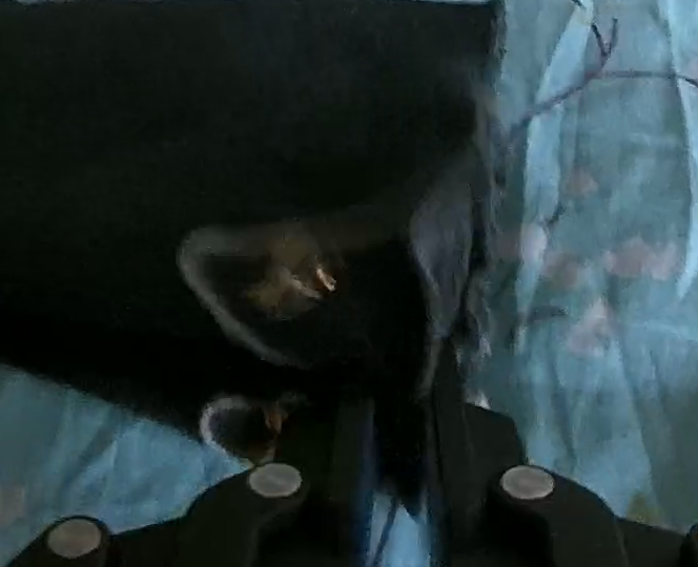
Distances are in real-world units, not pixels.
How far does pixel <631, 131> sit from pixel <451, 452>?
About 116 millimeters, straight-line.
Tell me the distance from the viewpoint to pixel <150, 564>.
Its depth is about 71 millimeters.
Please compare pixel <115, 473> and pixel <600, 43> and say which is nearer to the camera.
I'd say pixel <115, 473>.
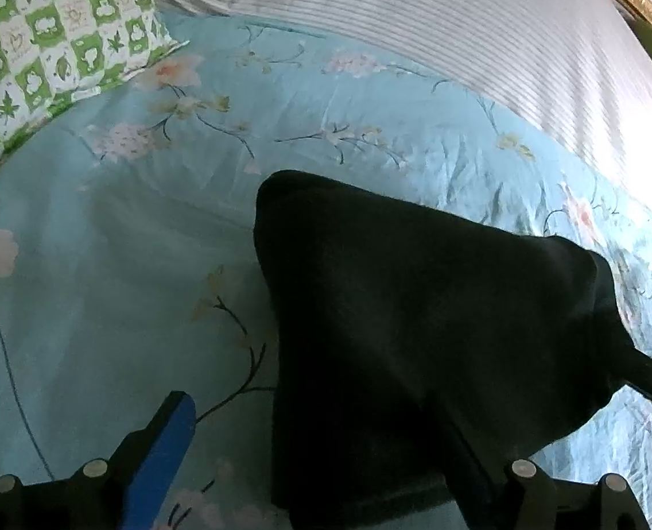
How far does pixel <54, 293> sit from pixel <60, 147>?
About 143 millimeters, straight-line.
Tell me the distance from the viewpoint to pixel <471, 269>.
Its depth is about 166 millimeters.
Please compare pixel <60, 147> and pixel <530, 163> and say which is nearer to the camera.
I'd say pixel <60, 147>.
